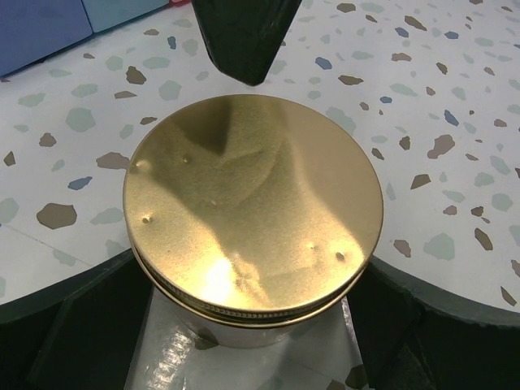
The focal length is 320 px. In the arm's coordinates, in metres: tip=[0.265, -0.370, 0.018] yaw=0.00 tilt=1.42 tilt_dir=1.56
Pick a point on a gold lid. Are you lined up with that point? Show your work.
Gold lid: at (252, 203)
Going straight down, the gripper lands at: (247, 249)
Offset right in the picture ≈ -0.001 m
Offset up in the picture ≈ -0.010 m (as if seen from straight overhead; perspective puts the point's pixel above the landing spot)
Picture right, in the arm's axes = (cos(yaw), sin(yaw)) = (cos(0.00), sin(0.00)) = (1.000, 0.000)
Picture up, in the arm's axes = (-sin(yaw), cos(yaw)) = (0.000, 1.000)
Move = offset right · picture right + offset up · picture up = -0.001 · (1.000, 0.000) + (-0.010) · (0.000, 1.000) = (-0.001, -0.010) m
Target = tip + move = (0.265, -0.370) + (-0.001, -0.010) = (0.264, -0.380) m
Length of the move = √((-0.001)² + (-0.010)²) = 0.010 m
Lined up (within 0.02 m)? 0.010 < 0.02, so yes
